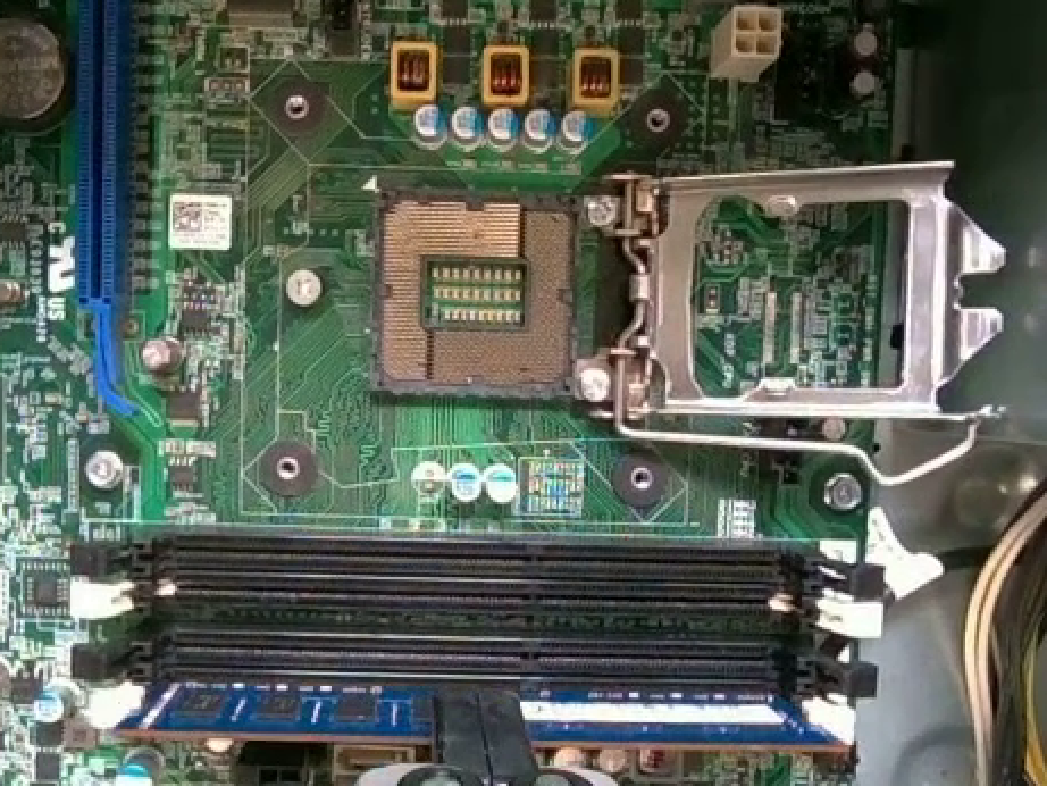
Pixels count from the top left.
<question>After the wrist spins the camera half a turn around its viewing axis, where would the empty processor socket be relative to the ram: right or left?</question>
<answer>left</answer>
<question>If I add a logo on one half, which half keeps it off the ram, right or left?</question>
<answer>right</answer>
